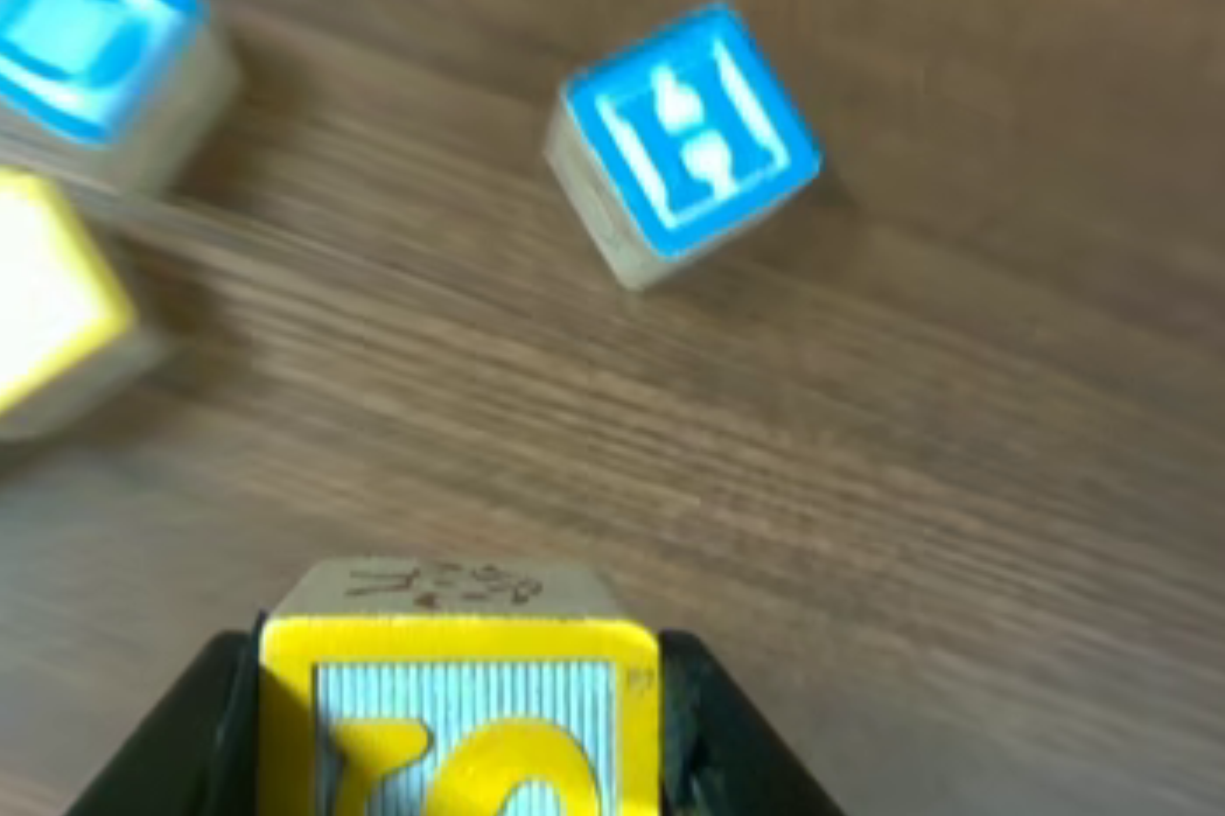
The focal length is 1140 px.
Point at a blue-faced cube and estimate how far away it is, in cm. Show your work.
Location: (680, 152)
Endpoints: (622, 53), (730, 233)
Size in pixels = sqrt((730 - 622)**2 + (233 - 53)**2) = 210 px
True size ~ 3.2 cm
Distance from the camera = focal length * true size / size in pixels = 1140 * 3.2 / 210 = 17.4 cm
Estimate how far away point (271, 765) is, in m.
0.083
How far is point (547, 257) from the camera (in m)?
0.200
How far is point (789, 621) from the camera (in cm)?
18.9
